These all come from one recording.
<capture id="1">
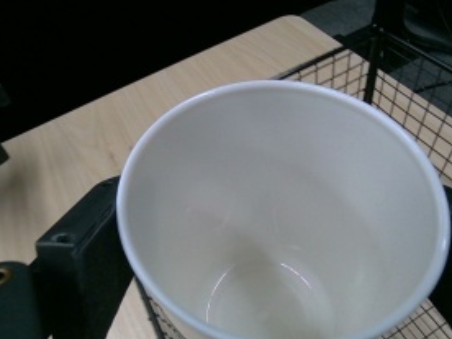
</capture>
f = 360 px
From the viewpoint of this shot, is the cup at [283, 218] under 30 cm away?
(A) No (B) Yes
(B)
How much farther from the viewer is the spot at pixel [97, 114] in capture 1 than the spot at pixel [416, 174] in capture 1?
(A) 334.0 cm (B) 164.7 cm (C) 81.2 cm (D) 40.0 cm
(D)
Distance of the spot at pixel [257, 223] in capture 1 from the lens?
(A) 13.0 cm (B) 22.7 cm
(A)
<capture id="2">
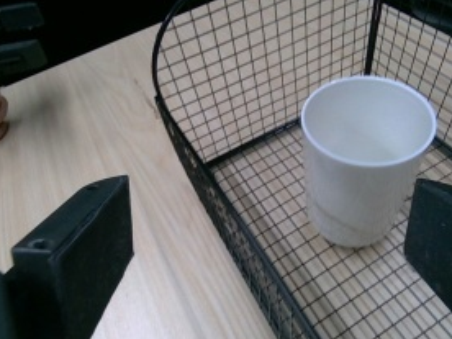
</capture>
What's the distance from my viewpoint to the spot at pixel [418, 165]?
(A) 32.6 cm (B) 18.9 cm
(B)
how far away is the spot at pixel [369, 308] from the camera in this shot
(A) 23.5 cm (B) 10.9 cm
(A)
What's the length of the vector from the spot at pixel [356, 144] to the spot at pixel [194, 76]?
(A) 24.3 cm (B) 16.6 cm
(A)
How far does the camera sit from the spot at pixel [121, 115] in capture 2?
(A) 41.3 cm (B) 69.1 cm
(A)
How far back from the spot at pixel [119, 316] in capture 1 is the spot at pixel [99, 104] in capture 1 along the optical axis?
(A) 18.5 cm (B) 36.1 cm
(A)
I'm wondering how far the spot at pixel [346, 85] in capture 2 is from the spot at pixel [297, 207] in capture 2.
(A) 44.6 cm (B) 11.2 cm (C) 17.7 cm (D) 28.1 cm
(B)
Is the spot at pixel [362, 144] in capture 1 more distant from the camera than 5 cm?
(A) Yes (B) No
(A)
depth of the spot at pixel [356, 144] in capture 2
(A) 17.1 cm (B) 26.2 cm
(B)
